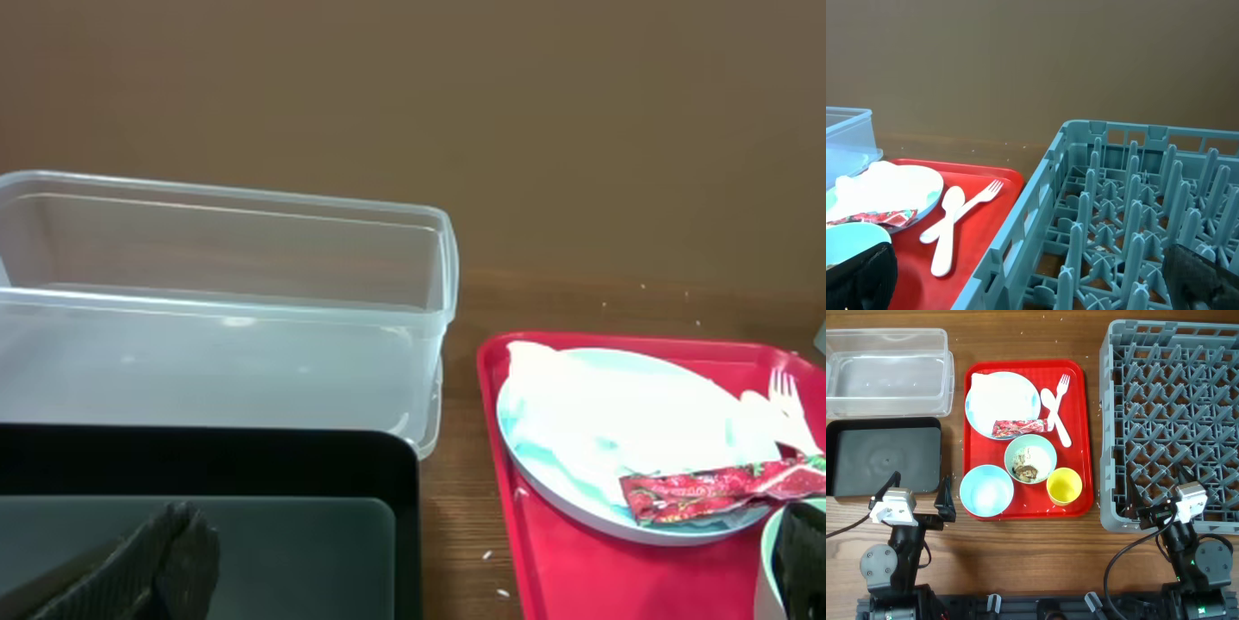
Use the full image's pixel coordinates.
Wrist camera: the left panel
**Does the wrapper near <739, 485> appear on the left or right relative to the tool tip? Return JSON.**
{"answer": "right"}

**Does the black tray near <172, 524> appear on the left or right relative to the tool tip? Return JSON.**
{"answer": "left"}

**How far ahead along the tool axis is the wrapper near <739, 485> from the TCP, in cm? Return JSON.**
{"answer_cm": 19.2}

